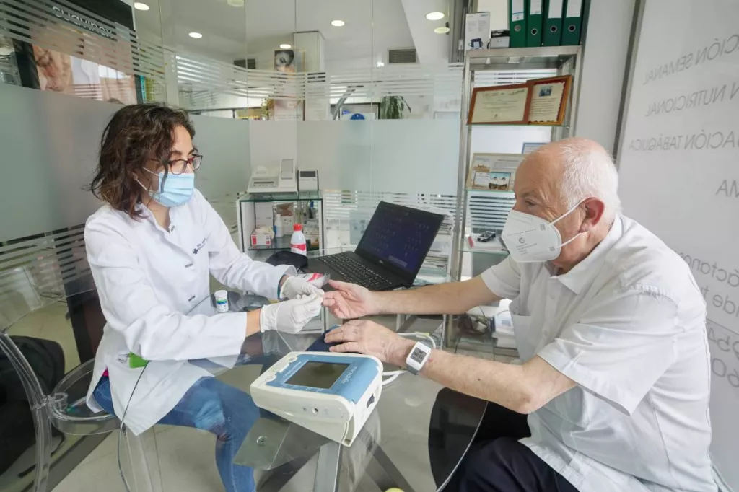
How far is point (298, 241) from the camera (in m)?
2.236
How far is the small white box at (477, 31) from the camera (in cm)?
206.4
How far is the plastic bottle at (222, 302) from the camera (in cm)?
146.5
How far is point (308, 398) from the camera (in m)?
0.781
